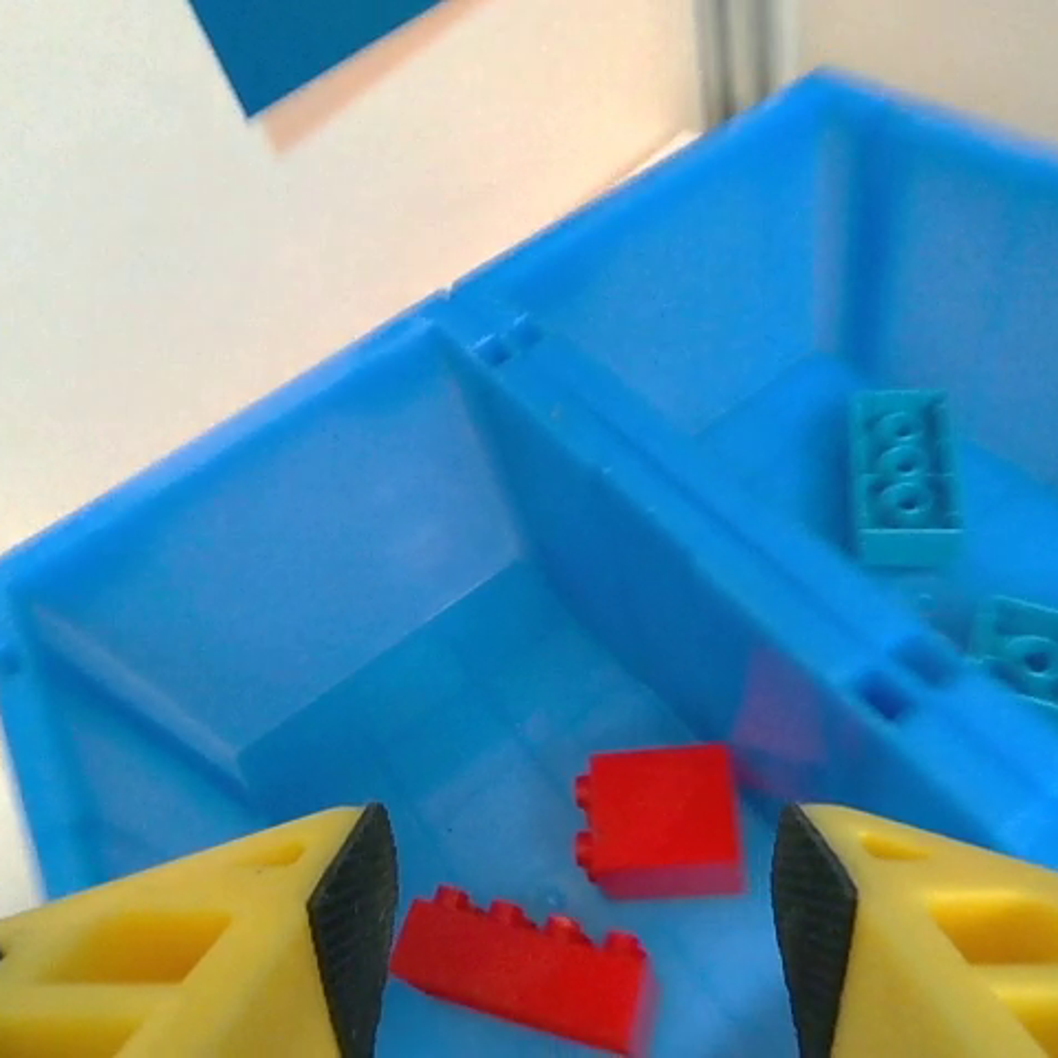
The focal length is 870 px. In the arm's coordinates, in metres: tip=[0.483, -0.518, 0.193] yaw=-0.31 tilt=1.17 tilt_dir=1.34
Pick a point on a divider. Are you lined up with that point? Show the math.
Divider: at (633, 532)
Where the gripper would land if lowered straight down: below the picture
Gap right in the picture ≈ 0.001 m
Gap up in the picture ≈ 0.099 m
Picture right, in the arm's axes = (cos(yaw), sin(yaw)) = (cos(-0.31), sin(-0.31)) = (0.952, -0.305)
Picture up, in the arm's axes = (-sin(yaw), cos(yaw)) = (0.305, 0.952)
Move = gap right * picture right + gap up * picture up = 0.001 * (0.952, -0.305) + 0.099 * (0.305, 0.952) = (0.031, 0.094) m
New position = tip + move = (0.483, -0.518) + (0.031, 0.094) = (0.514, -0.424) m
Distance to move = sqrt(0.031^2 + 0.094^2) = 0.099 m
Lined up (within 0.02 m)? 0.099 >= 0.02, so no
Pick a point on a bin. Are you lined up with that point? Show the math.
Bin: at (195, 640)
Where the gripper would land if lowered straight down: below the picture
Gap right in the picture ≈ -0.137 m
Gap up in the picture ≈ 0.109 m
Picture right, in the arm's axes = (cos(yaw), sin(yaw)) = (cos(-0.31), sin(-0.31)) = (0.952, -0.305)
Picture up, in the arm's axes = (-sin(yaw), cos(yaw)) = (0.305, 0.952)
Move = gap right * picture right + gap up * picture up = -0.137 * (0.952, -0.305) + 0.109 * (0.305, 0.952) = (-0.097, 0.146) m
New position = tip + move = (0.483, -0.518) + (-0.097, 0.146) = (0.386, -0.372) m
Distance to move = sqrt((-0.097)^2 + 0.146^2) = 0.175 m
Lined up (within 0.02 m)? 0.175 >= 0.02, so no
